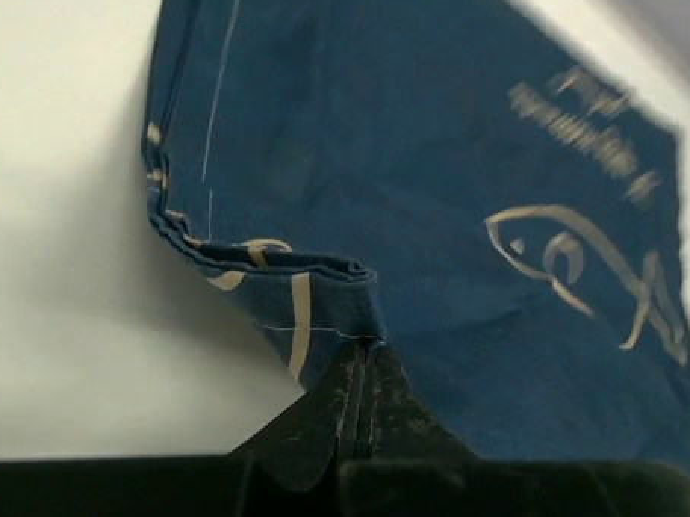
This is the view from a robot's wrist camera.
- nearer of the point at <409, 319> and the point at <654, 209>: the point at <409, 319>
- camera-to-point at <310, 49> distance: 29.0 cm
- the point at <595, 167> depth value: 44.1 cm
- deeper of the point at <356, 55> and the point at <183, 200>: the point at <356, 55>
- camera range to the point at <97, 35>: 24.0 cm
- Euclidean distance the point at <654, 209> to the point at <97, 35>: 44.2 cm
- 3D distance between the point at <310, 49> and the point at <183, 200>: 10.9 cm
- Distance (the point at <409, 319>, the point at <356, 55>): 13.8 cm
